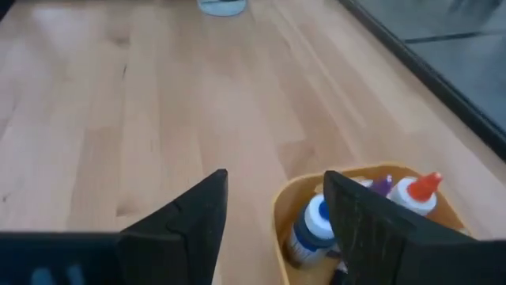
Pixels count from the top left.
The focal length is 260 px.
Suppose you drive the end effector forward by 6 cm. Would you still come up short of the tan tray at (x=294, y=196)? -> yes
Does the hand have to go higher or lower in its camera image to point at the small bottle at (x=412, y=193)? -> Go down.
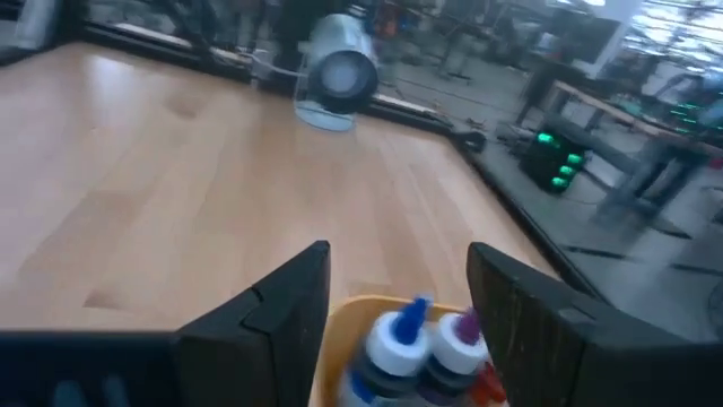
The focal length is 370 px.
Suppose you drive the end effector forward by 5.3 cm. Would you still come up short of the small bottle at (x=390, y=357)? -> no
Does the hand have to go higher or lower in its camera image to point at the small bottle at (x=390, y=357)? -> Go down.
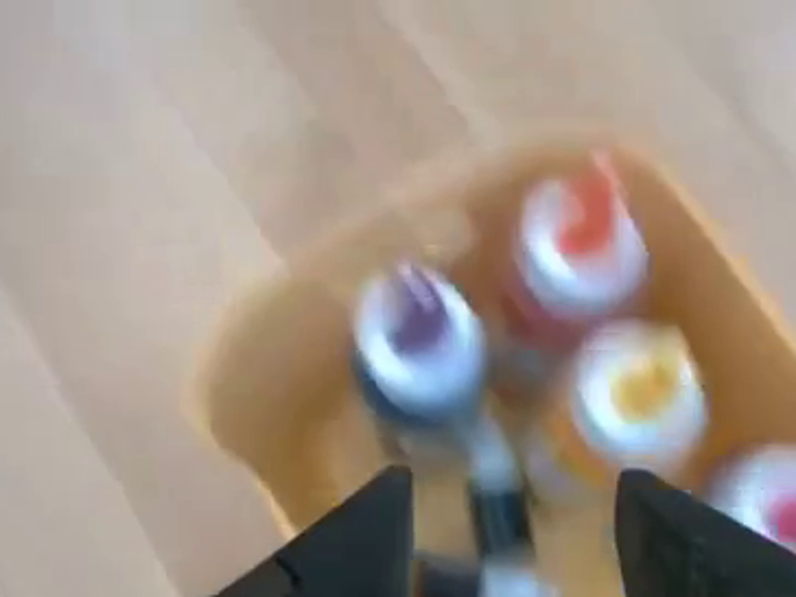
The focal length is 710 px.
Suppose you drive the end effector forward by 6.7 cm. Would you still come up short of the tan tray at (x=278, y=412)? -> yes
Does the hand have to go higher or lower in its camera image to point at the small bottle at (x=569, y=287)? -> Go up.
